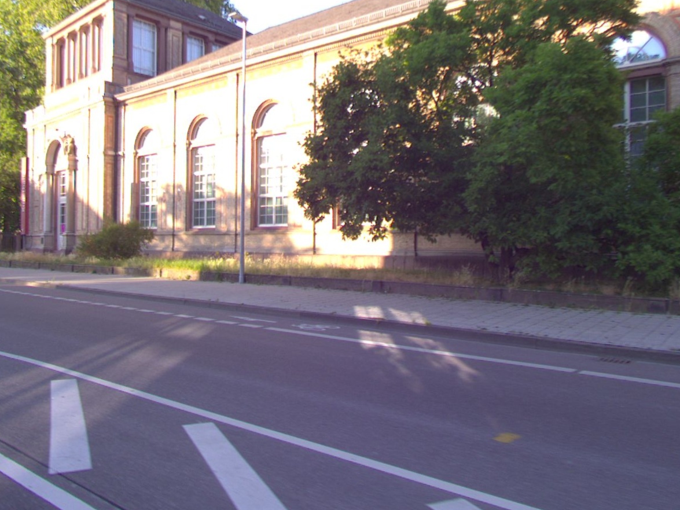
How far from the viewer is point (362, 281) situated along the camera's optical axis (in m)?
16.1

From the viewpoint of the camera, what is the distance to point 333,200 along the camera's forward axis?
16.6 meters

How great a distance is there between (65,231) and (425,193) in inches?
1129

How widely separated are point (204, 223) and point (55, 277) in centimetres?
809

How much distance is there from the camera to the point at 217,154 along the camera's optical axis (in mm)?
28425

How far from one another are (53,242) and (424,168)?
105 feet

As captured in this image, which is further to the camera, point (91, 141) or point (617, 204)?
point (91, 141)

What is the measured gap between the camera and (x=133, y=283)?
2001 cm

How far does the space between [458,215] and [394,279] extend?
2531 mm

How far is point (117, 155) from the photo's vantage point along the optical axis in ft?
110

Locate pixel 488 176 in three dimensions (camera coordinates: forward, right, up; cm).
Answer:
(1468, 373, 192)

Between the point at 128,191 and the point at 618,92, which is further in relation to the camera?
the point at 128,191

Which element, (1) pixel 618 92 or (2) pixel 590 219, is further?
(2) pixel 590 219

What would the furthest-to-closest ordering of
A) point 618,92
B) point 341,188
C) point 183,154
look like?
point 183,154 → point 341,188 → point 618,92

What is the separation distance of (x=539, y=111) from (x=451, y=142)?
15.9ft

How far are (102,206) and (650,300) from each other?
29.7 meters

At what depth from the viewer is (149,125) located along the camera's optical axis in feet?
105

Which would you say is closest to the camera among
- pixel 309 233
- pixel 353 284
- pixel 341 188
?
pixel 341 188

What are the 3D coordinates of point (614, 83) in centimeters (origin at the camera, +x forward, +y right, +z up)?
(1033, 484, 296)

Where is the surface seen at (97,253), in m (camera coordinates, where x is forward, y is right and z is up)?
(26.97, -11.56, 0.08)

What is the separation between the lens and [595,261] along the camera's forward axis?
42.9 feet

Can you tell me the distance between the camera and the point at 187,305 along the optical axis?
14.8 m

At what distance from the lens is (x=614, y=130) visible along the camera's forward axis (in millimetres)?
11181
